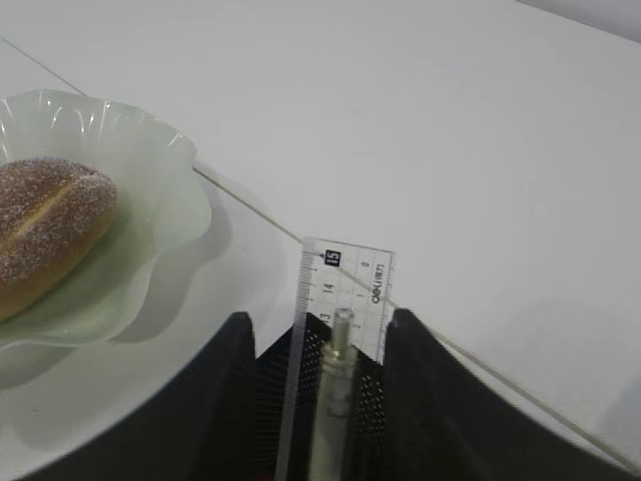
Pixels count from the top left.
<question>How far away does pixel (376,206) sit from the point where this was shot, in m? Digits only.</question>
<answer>0.371</answer>
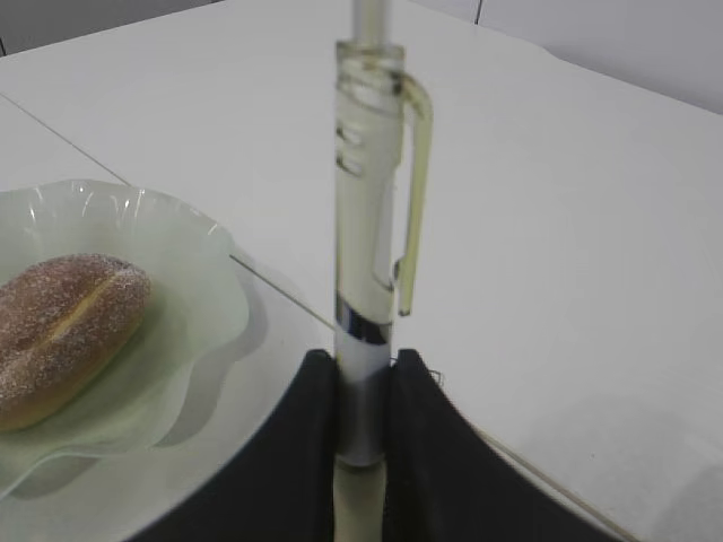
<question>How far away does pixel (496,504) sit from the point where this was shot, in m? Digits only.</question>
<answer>0.066</answer>
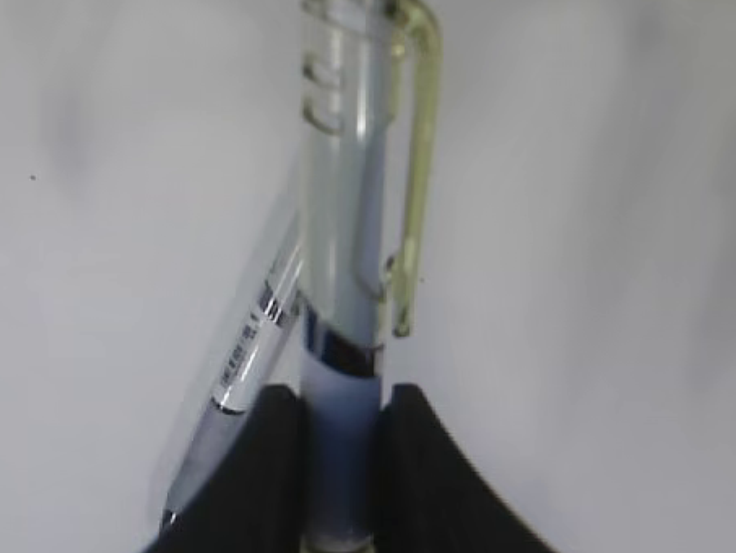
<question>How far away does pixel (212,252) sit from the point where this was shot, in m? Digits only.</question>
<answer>0.250</answer>
